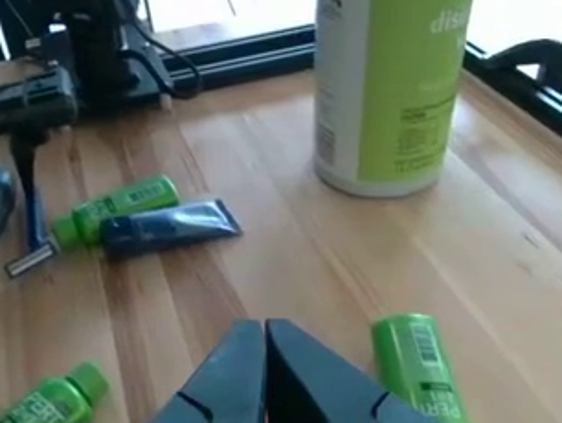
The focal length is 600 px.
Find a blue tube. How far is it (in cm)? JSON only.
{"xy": [138, 234], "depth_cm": 42.8}
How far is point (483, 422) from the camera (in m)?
0.316
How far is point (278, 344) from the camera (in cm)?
9.1
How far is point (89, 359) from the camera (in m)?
0.371
